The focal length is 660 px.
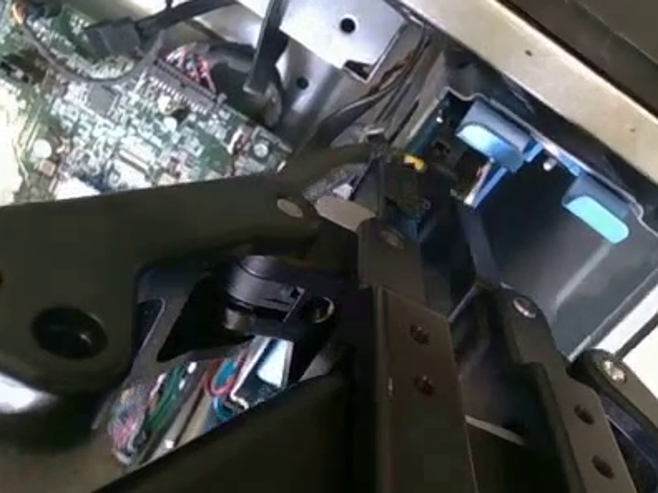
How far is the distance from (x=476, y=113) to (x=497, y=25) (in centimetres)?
2.6

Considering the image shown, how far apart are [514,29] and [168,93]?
20.4 cm

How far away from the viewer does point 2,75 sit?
309 mm

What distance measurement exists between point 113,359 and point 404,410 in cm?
3.2

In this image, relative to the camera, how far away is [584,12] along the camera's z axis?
0.402 ft

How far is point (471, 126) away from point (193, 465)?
4.03 inches

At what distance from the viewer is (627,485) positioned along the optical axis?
7.9 centimetres

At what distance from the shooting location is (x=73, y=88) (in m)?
0.306

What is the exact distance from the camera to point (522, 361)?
0.333 feet

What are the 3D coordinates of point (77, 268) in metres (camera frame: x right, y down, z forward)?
(-0.028, 0.002, 0.078)

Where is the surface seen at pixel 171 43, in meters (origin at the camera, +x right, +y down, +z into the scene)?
(-0.067, -0.087, 0.288)

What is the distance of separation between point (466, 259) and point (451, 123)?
1.59 inches

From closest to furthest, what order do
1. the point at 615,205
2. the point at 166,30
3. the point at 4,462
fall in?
the point at 4,462 → the point at 615,205 → the point at 166,30

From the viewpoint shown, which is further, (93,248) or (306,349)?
(306,349)

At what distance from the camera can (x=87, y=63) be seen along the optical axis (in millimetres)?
300

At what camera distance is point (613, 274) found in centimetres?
17.7

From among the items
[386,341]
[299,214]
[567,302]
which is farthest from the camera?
[567,302]

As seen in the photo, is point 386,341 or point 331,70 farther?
point 331,70

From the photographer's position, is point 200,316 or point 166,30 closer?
point 200,316

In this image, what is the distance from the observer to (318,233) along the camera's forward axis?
11.1cm

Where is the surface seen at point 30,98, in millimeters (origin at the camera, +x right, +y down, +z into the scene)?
(-135, -67, 311)

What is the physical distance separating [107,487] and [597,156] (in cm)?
12.8

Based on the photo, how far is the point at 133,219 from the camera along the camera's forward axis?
89 mm
